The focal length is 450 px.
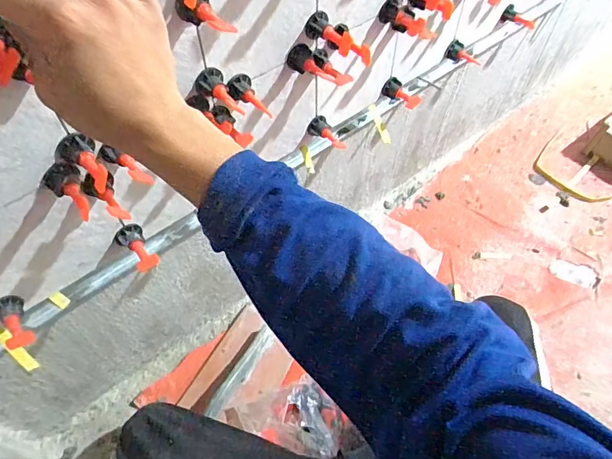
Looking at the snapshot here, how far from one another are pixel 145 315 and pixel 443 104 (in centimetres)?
71.4

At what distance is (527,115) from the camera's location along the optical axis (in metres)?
1.234

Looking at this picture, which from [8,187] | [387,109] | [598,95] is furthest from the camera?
[598,95]

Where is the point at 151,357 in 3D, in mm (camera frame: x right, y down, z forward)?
(-287, 237, 840)

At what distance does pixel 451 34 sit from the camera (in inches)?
29.09

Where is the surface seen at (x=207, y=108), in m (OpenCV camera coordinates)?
(-0.110, -0.134, 0.504)

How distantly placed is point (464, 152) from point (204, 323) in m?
0.770

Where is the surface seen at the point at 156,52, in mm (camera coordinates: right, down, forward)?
(-93, -110, 282)

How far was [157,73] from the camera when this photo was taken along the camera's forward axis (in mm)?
280

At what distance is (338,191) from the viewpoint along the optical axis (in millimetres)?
896

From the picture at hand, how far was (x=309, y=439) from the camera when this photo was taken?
28.90 inches

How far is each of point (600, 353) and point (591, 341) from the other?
2.4 cm

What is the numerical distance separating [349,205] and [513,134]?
0.554 meters

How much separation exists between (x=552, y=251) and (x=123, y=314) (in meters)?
0.885

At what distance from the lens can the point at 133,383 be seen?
2.747 feet

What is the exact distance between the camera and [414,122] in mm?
924

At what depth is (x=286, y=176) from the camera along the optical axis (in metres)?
0.288

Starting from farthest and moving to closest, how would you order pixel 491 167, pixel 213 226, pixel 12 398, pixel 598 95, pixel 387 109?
pixel 598 95 > pixel 491 167 > pixel 387 109 > pixel 12 398 > pixel 213 226

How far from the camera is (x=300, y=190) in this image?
0.946ft

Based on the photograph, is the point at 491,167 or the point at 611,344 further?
the point at 491,167

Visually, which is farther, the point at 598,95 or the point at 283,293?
the point at 598,95

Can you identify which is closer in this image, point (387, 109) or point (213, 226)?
point (213, 226)

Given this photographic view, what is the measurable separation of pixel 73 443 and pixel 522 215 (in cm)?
103.5
